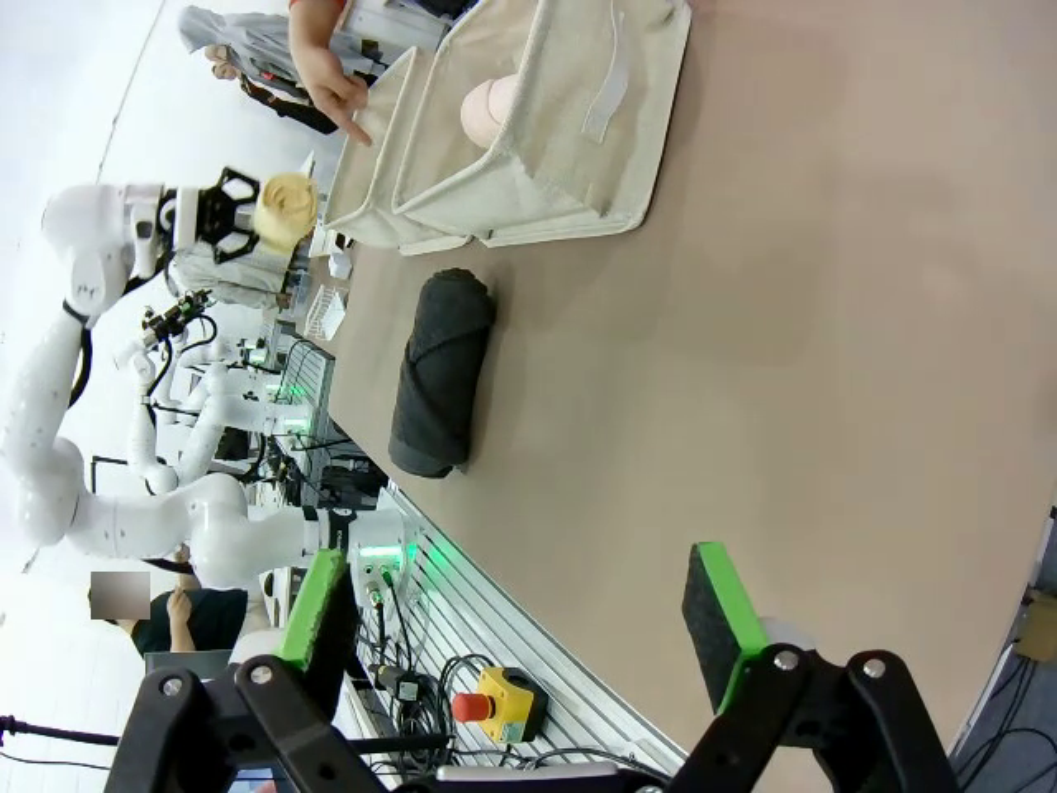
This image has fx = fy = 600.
> The dark grey towel: how wide (cm)? Reply in plain English.
That'd be about 7.7 cm.
> What's your best estimate of how long the dark grey towel is (cm)? Reply in plain English.
It's 21.0 cm long.
> What's the range from the camera to the dark grey towel (cm)? Reply in plain English.
57.2 cm or so.
